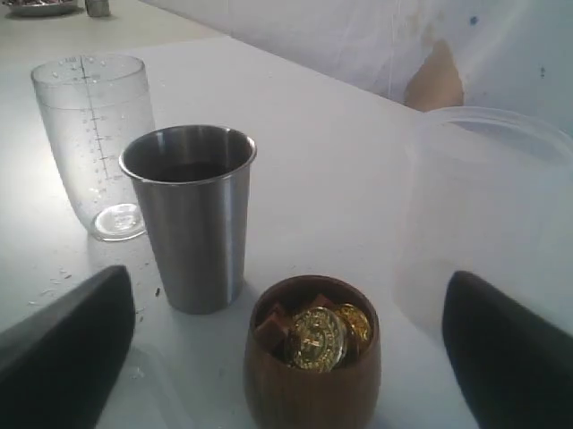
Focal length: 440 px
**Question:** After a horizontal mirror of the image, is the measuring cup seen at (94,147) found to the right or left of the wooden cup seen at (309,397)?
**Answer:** Right.

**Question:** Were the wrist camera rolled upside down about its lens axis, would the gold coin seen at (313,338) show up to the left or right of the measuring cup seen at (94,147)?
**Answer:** Left.

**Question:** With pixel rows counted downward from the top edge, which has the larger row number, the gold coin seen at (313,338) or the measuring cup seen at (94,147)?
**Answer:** The gold coin.

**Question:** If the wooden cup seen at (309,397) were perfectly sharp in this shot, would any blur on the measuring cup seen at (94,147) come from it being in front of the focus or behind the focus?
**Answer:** Behind the focus.

